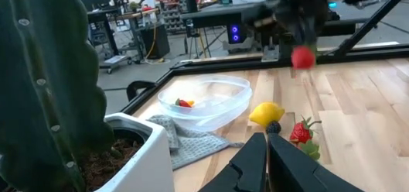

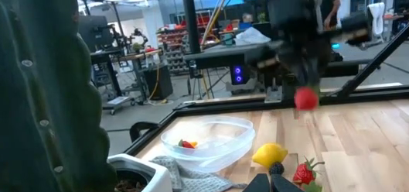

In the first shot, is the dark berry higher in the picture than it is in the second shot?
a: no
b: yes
b: yes
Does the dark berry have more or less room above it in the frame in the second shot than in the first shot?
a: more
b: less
a: more
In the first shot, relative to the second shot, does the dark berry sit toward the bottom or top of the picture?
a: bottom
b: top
b: top
